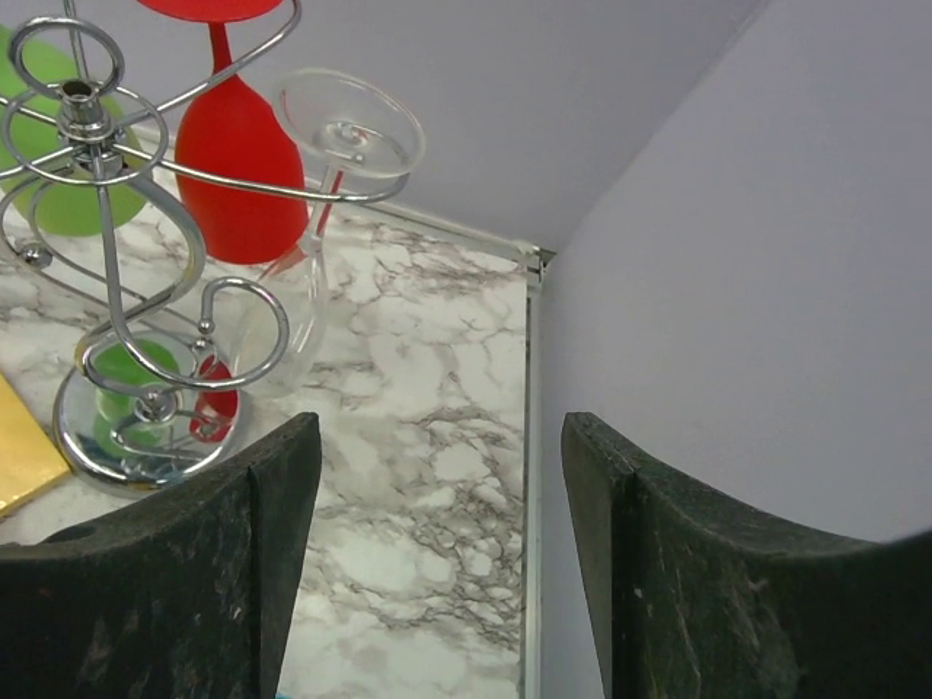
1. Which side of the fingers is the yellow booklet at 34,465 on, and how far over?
32.0 cm left
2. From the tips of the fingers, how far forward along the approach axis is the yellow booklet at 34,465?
13.1 cm
